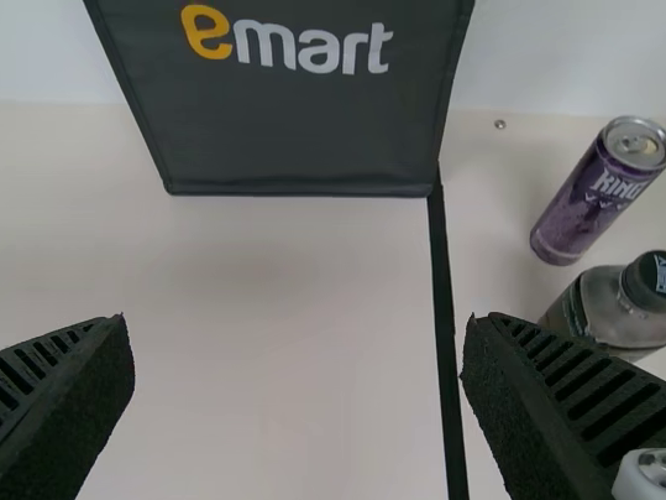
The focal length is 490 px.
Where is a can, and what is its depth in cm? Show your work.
Pixel: (598, 192)
Endpoints: (535, 254), (657, 124)
Apparent size = sqrt((657 - 535)^2 + (254 - 124)^2) = 178 px
True size: about 15.7 cm
Depth = focal length * true size / apparent size = 490 * 15.7 / 178 = 43.2 cm
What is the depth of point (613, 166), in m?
0.375
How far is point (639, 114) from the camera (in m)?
0.589
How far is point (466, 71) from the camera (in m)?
0.543
